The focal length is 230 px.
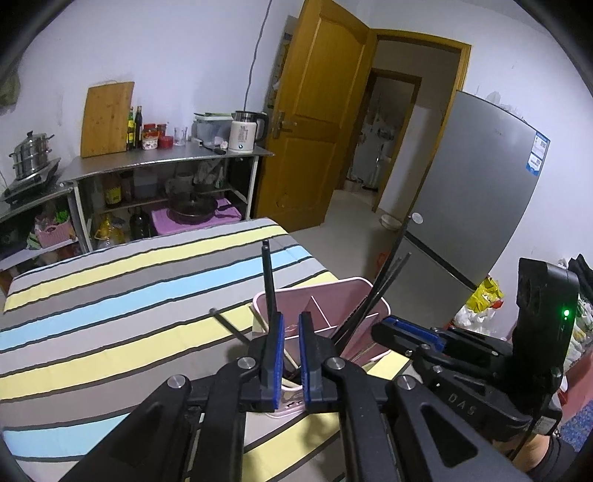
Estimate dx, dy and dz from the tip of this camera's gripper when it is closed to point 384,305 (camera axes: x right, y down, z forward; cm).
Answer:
(10.7, 2.0, 12.0)

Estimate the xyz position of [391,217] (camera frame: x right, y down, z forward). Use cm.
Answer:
(127.3, -54.7, 274.6)

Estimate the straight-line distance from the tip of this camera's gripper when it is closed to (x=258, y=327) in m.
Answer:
0.107

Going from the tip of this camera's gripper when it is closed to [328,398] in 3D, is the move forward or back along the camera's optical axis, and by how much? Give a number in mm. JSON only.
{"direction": "back", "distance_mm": 65}

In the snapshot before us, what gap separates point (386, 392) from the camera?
65mm

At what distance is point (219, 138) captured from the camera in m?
1.185

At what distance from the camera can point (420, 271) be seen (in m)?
1.006

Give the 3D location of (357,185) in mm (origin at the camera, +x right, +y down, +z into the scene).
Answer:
(1035, -1189, 3455)

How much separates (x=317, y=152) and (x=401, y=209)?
1633 millimetres

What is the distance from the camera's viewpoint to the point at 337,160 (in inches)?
72.41

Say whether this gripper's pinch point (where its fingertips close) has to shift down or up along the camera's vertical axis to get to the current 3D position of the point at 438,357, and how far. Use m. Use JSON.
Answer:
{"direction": "down", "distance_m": 0.031}

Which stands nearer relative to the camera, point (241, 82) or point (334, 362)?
point (334, 362)

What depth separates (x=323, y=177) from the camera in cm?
184.8

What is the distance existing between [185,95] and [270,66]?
671 mm

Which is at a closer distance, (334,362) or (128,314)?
(334,362)

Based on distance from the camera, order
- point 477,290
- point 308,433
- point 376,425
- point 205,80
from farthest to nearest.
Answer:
point 205,80
point 477,290
point 308,433
point 376,425

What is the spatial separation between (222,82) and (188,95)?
25.4 centimetres

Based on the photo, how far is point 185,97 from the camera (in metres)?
1.054

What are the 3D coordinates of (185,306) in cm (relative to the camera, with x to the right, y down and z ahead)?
(-17.9, 7.9, 34.5)

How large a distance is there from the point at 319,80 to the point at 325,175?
83.8 cm

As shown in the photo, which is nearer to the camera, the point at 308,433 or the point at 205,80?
the point at 308,433

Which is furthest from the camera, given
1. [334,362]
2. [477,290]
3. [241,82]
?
[241,82]

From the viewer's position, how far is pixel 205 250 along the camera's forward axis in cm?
47.2

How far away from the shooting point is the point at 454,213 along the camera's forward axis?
2.651ft

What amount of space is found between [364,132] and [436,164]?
2.818 meters

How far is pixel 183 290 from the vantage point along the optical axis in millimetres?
369

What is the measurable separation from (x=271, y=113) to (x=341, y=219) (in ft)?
4.883
